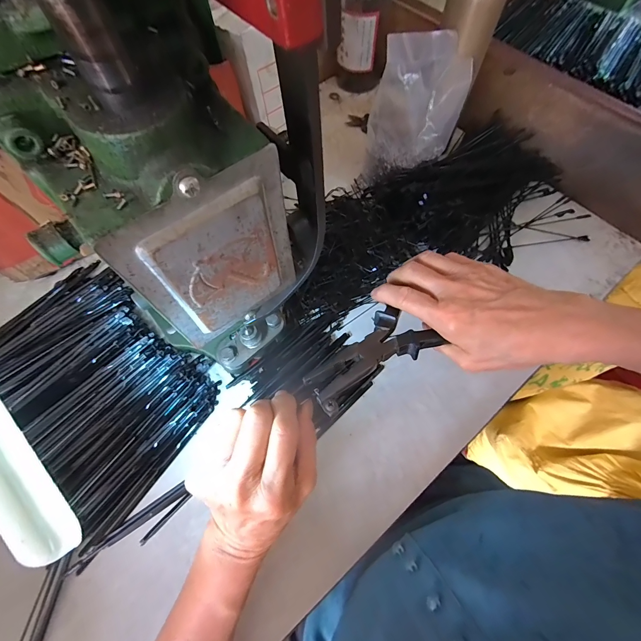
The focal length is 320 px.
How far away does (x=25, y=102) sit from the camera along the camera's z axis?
0.127m

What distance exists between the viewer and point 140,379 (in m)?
0.354

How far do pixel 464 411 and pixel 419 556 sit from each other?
156 mm

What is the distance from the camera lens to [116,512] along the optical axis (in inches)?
12.28

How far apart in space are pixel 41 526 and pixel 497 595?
0.247 meters

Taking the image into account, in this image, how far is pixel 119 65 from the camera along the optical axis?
113mm

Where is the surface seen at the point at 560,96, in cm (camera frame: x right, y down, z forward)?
(31.0, -29.0, 41.4)

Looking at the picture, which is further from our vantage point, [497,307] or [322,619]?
[322,619]

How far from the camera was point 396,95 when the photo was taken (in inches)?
14.00

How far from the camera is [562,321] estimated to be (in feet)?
0.692

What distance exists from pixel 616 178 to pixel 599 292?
0.149 m

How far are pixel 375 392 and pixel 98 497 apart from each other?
29.7 centimetres

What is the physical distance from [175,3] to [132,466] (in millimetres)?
367

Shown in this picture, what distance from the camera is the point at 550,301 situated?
0.218 metres

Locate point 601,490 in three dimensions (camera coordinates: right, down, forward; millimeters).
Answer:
(583, 352, 663)

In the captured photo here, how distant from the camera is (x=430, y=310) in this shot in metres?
0.233

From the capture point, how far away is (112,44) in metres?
0.108

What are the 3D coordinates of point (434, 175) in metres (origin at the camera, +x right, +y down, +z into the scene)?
(0.147, -0.188, 0.414)

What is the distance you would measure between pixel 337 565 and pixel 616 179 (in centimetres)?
56.3

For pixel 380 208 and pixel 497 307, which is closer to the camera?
pixel 497 307

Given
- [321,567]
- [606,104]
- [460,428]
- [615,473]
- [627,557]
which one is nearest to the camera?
[627,557]

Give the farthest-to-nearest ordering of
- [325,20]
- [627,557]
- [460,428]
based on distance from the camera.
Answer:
[460,428]
[627,557]
[325,20]

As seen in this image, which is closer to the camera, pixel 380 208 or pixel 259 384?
pixel 259 384
